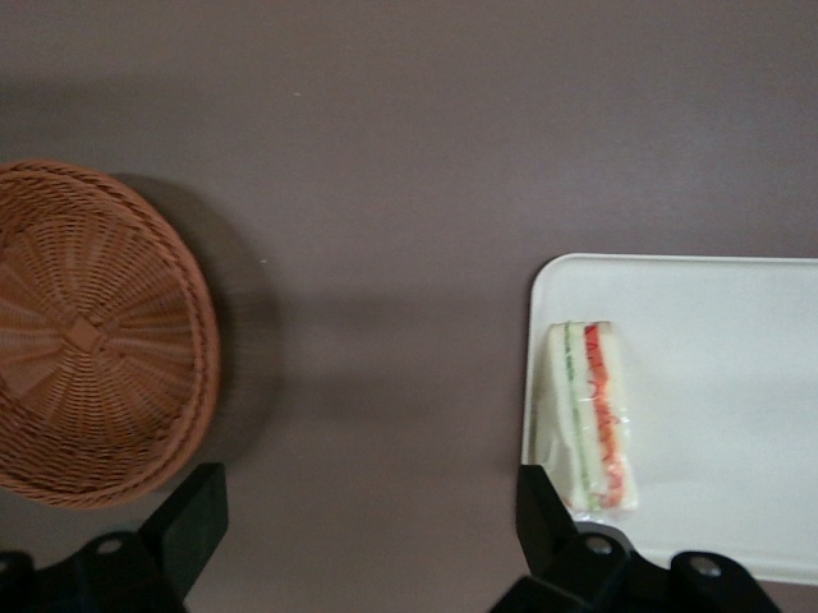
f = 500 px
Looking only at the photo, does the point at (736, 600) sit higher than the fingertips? no
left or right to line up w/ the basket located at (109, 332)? left
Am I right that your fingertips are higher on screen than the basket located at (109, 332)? no
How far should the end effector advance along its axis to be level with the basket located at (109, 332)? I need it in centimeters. ~27.5 centimeters
